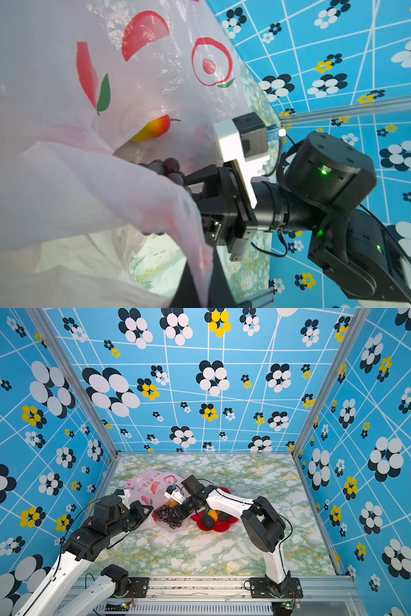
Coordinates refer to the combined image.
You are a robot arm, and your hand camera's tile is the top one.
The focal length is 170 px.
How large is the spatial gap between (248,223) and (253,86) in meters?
0.596

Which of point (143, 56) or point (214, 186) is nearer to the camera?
point (143, 56)

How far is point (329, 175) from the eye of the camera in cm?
18.0

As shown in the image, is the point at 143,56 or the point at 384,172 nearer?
the point at 143,56

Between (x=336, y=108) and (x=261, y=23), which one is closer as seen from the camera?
(x=261, y=23)

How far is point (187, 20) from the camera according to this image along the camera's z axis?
0.187 meters

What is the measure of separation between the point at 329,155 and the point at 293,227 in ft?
0.323

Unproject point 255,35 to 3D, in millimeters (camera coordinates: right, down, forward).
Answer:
(168, -368, 557)

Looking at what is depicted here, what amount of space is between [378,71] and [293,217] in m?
0.692

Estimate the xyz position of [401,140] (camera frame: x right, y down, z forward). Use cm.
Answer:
(71.7, -4.7, 64.2)

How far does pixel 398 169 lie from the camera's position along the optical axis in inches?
24.68

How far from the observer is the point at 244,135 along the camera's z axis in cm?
15.3

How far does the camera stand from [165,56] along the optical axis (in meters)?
0.197

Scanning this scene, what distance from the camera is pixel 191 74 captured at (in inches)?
8.62

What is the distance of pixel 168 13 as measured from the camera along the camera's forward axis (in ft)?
0.575

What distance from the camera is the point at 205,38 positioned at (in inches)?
7.94

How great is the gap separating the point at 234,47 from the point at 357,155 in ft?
1.647
